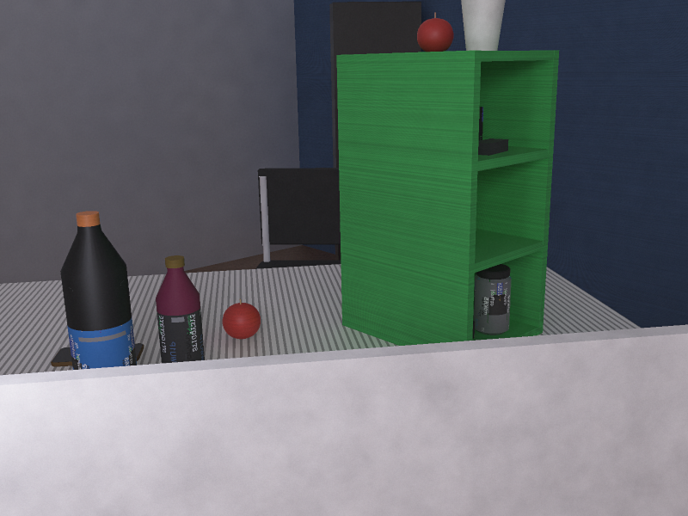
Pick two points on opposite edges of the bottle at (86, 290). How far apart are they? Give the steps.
True size ~ 8.4 cm
Edge pixels: (64, 293), (128, 286)
Apparent size = sqrt((128 - 64)**2 + (293 - 286)**2) = 64 px
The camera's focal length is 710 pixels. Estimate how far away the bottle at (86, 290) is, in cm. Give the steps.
Distance from the camera = focal length * true size / apparent size = 710 * 8.4 / 64 = 93.2 cm
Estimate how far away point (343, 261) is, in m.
1.375
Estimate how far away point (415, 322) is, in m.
1.264
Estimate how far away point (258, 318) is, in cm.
134.2
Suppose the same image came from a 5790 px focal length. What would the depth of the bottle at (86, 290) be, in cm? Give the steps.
Distance from the camera = focal length * true size / apparent size = 5790 * 8.4 / 64 = 759.9 cm
